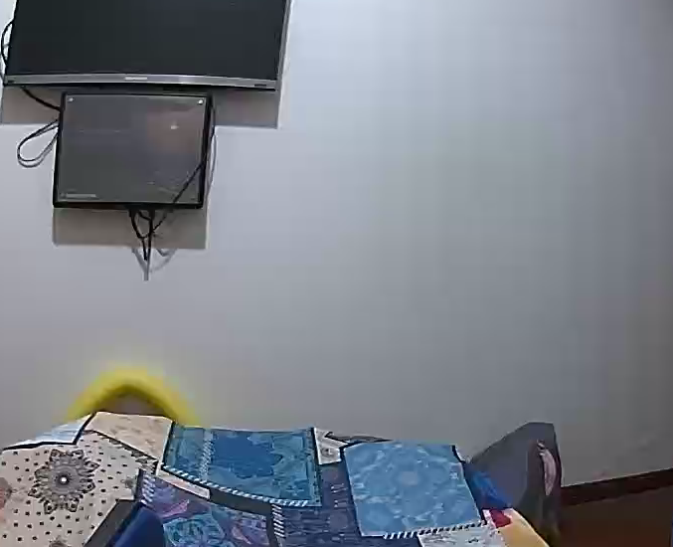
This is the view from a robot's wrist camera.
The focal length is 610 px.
What is the direct line distance between the point at (546,147) and the point at (629,521)?
A: 1.32 m B: 0.75 m C: 0.43 m
A

Between the point at (269,533) and the point at (315,449), what's the distance?
A: 0.11 m B: 0.24 m
B

Is the distance from the camera to the point at (629,521) smaller than the distance from the camera to the point at (165,515)?
A: Yes B: No
B

What margin of depth does the point at (546,147) have over the point at (72,406)?
A: 0.42 m B: 0.25 m
B

distance camera the point at (298,367)
A: 1.69 m B: 0.72 m C: 1.10 m
A

